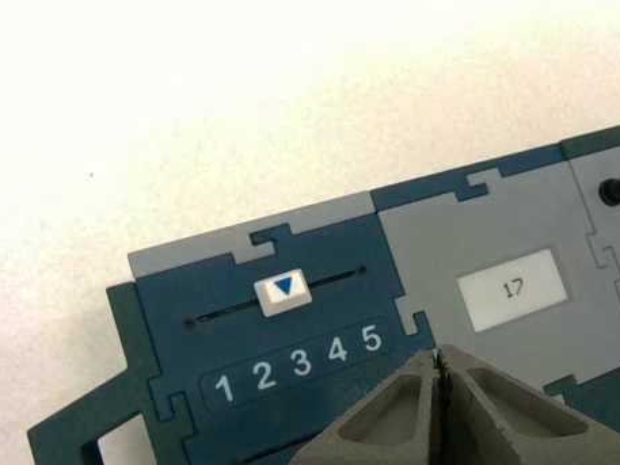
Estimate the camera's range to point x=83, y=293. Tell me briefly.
Around 31.7cm.
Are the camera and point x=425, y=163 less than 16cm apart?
No.
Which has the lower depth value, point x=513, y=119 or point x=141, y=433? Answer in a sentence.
It looks like point x=141, y=433 is nearer.
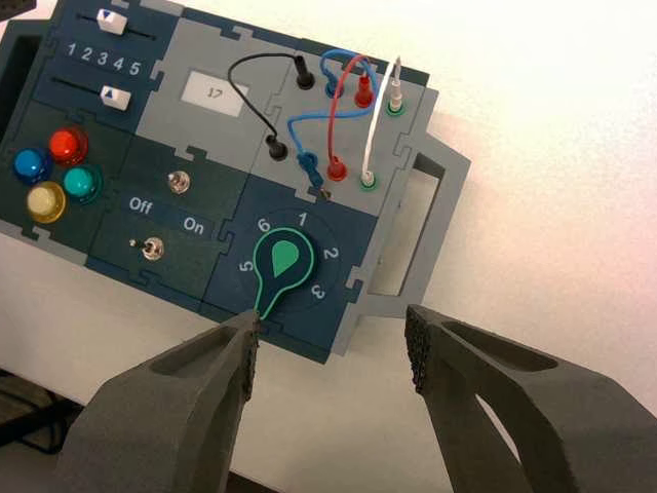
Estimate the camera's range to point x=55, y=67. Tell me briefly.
Around 34.9cm.
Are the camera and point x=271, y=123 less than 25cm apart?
No.
